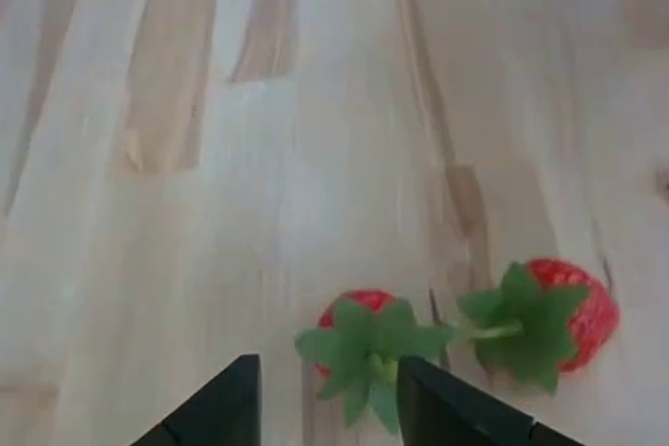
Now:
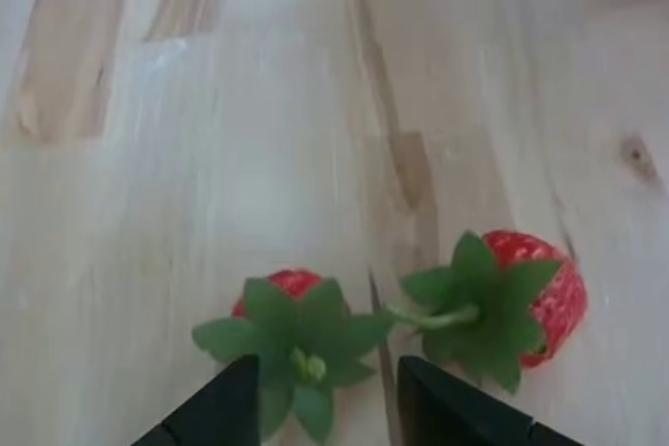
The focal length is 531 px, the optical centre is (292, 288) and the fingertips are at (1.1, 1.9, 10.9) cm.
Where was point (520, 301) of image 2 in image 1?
[557, 319]
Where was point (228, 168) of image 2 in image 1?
[306, 197]
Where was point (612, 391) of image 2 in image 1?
[640, 395]
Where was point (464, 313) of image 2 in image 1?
[510, 327]
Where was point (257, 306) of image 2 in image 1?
[343, 320]
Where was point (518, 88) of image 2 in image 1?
[562, 125]
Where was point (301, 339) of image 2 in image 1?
[379, 347]
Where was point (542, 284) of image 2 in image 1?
[577, 304]
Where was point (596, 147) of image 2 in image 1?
[632, 178]
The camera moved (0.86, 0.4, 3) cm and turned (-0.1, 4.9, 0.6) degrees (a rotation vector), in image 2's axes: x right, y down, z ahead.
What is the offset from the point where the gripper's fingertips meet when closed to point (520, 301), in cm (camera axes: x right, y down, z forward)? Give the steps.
In image 1: (557, 319)
Lens distortion: small
With the camera's turn undone = (557, 319) rotated by (0.1, -4.9, -0.6) degrees = (503, 314)
Disparity in x = 503 - 520 = -17 px
Pixels from centre = 503 - 292 = 211 px
Depth = (focal length * move right - pixels from centre * move ahead) / disparity = (531 * 0.86 - 211 * 3) / (-17) = (456.66 - 633) / (-17) = -176.34 / (-17) = 10.4 cm
Right of the camera = (x - centre x) * depth / focal length = (520 - 292) * 10.4 / 531 = 4.5 cm
Down from the camera = (y - centre y) * depth / focal length = (301 - 288) * 10.4 / 531 = 0.3 cm
Offset = (right, down, depth) - fingertips = (4.5, 0.3, 10.4) - (1.1, 1.9, 10.9) = (3.4, -1.6, -0.5) cm
Would the fingertips close on that exact spot? maybe
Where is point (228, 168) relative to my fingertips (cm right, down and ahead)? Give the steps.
In image 1: (306, 197)
Lens distortion: small
With the camera's turn undone = (306, 197) rotated by (0.1, -4.9, -0.6) degrees = (260, 196)
Disparity in x = 260 - 228 = 32 px
Pixels from centre = 260 - 292 = -32 px
Depth = (focal length * move right - pixels from centre * move ahead) / disparity = (531 * 0.86 - (-32) * 3) / 32 = (456.66 - (-96)) / 32 = 552.66 / 32 = 17.3 cm
Right of the camera = (x - centre x) * depth / focal length = (228 - 292) * 17.3 / 531 = -2.1 cm
Down from the camera = (y - centre y) * depth / focal length = (168 - 288) * 17.3 / 531 = -3.9 cm
Offset = (right, down, depth) - fingertips = (-2.1, -3.9, 17.3) - (1.1, 1.9, 10.9) = (-3.2, -5.8, 6.4) cm
Would the fingertips close on that exact spot? no
